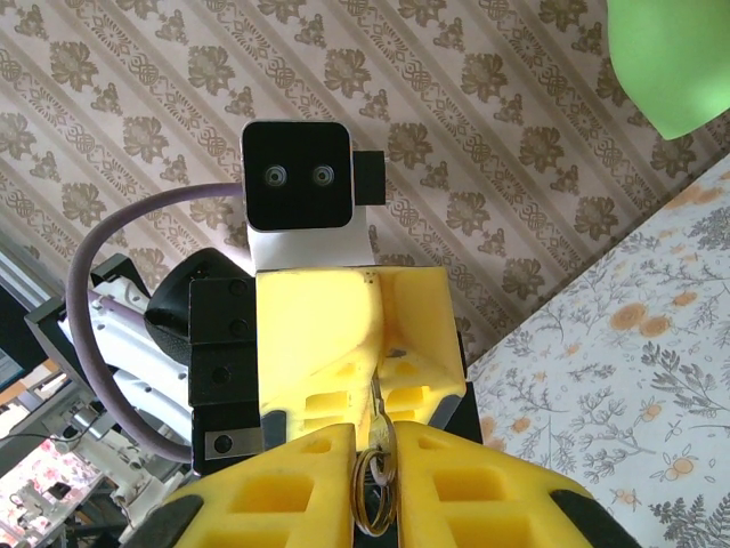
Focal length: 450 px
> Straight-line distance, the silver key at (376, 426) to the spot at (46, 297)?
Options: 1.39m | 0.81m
0.81m
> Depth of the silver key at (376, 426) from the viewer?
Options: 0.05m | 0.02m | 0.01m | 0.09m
0.09m
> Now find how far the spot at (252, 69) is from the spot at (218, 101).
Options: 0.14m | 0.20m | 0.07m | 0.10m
0.07m
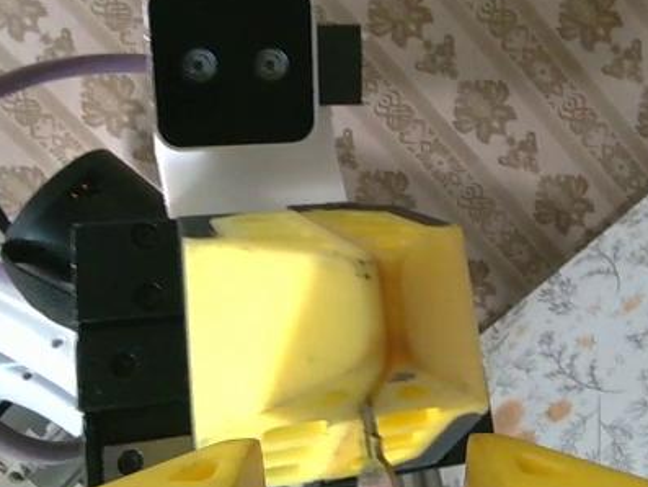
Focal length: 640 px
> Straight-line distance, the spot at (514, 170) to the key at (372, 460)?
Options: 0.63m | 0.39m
0.63m
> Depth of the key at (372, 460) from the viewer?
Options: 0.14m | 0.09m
0.09m
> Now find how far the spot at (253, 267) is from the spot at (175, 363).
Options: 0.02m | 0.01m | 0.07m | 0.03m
0.07m
